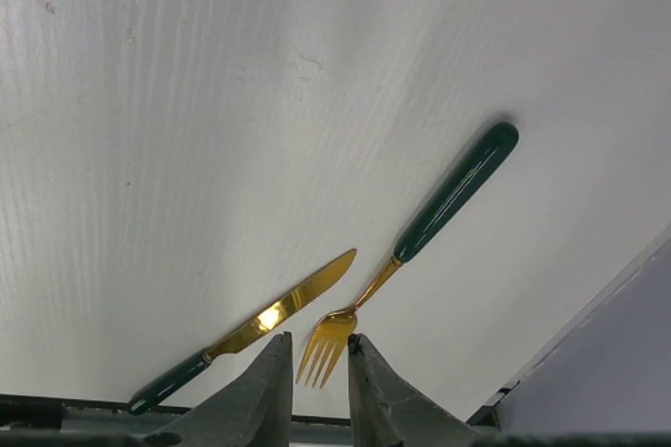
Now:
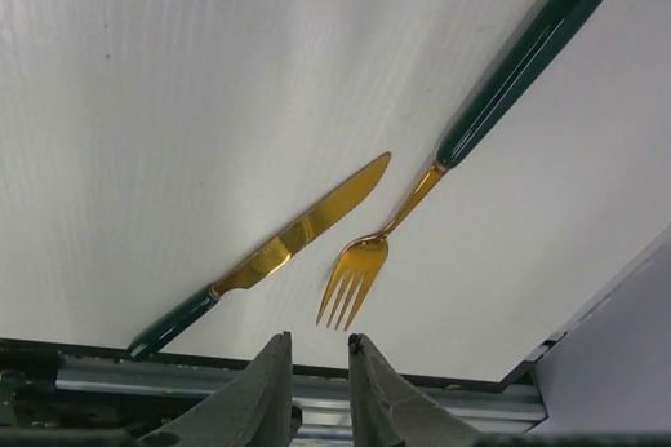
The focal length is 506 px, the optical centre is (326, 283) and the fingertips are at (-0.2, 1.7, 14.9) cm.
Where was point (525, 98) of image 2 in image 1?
[463, 209]
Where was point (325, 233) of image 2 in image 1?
[303, 309]
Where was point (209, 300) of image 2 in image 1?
[203, 363]
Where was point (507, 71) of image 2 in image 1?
[446, 194]
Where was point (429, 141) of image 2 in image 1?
[386, 242]
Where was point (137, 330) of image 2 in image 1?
[137, 387]
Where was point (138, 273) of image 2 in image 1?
[142, 341]
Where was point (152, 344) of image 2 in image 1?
[151, 399]
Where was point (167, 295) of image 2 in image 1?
[166, 358]
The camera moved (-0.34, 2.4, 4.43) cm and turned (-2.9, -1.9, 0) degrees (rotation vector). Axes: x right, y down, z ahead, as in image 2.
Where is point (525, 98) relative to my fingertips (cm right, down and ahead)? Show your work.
Match in image 1: (463, 209)
Lens distortion: small
Without the rotation = (463, 209) rotated by (2.9, 1.9, 0) degrees = (482, 182)
Parallax in y = 182 − 98 = 84 px
Pixels from centre = 182 − 283 = -101 px
Depth = (focal length × move down − pixels from centre × move ahead) ÷ parallax = (506 × 2.4 − (-101) × 4.43) ÷ 84 = (1214.4 − (-447.43)) ÷ 84 = 1661.83 ÷ 84 = 19.8 cm
Right of the camera = (x − centre x) × depth ÷ focal length = (525 − 326) × 19.8 ÷ 506 = 7.8 cm
Down from the camera = (y − centre y) × depth ÷ focal length = (98 − 283) × 19.8 ÷ 506 = -7.2 cm
Offset = (right, down, depth) − fingertips = (7.8, -7.2, 19.8) − (-0.2, 1.7, 14.9) = (8.0, -8.9, 4.9) cm
Between the fingers? no
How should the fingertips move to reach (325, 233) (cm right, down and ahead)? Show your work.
Match in image 1: (303, 309)
Lens distortion: small
Without the rotation = (303, 309) rotated by (2.9, 1.9, 0) degrees = (320, 283)
Parallax in y = 283 − 233 = 50 px
Pixels from centre = 283 − 283 = 0 px
Depth = (focal length × move down − pixels from centre × move ahead) ÷ parallax = (506 × 2.4 − 0 × 4.43) ÷ 50 = (1214.4 − 0) ÷ 50 = 1214.4 ÷ 50 = 24.3 cm
Right of the camera = (x − centre x) × depth ÷ focal length = (325 − 326) × 24.3 ÷ 506 = 0.0 cm
Down from the camera = (y − centre y) × depth ÷ focal length = (233 − 283) × 24.3 ÷ 506 = -2.4 cm
Offset = (right, down, depth) − fingertips = (0.0, -2.4, 24.3) − (-0.2, 1.7, 14.9) = (0.2, -4.1, 9.4) cm
Between the fingers? no
